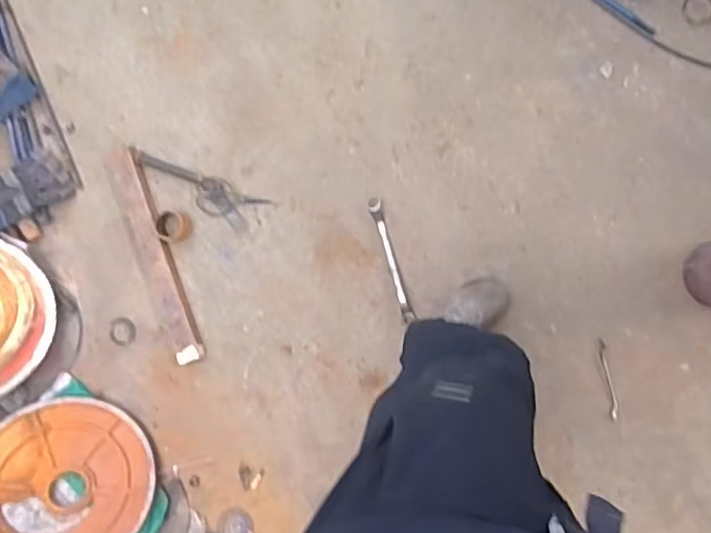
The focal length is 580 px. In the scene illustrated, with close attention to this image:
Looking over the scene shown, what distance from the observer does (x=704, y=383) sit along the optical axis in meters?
1.262

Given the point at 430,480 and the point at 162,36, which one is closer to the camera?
the point at 430,480

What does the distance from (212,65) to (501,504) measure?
1329 millimetres

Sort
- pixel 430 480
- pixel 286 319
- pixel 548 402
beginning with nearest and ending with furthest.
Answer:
pixel 430 480 < pixel 548 402 < pixel 286 319

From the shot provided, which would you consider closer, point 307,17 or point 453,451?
point 453,451

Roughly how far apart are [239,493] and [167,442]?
0.215 m

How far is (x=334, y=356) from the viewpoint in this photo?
1428 millimetres

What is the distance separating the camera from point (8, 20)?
1593mm

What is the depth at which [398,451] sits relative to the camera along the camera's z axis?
53.7cm

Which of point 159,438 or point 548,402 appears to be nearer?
point 548,402

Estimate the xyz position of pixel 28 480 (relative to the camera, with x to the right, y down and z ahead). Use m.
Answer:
(-0.735, 0.488, 1.441)

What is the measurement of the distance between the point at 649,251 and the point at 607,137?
28.7 cm

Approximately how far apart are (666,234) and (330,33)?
3.112 feet

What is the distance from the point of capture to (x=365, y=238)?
4.596ft

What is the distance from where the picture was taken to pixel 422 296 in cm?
136.4

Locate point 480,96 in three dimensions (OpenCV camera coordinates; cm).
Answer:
(30.5, -41.2, 136.1)

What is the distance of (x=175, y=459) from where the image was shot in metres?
1.484

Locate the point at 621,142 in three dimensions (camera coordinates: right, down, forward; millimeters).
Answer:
(629, -294, 1290)

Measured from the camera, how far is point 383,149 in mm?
1403

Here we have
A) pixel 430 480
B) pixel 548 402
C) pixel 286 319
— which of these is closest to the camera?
pixel 430 480

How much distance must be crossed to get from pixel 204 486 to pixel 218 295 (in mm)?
462

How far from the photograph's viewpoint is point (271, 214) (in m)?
1.455

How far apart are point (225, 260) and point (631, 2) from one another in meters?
1.160
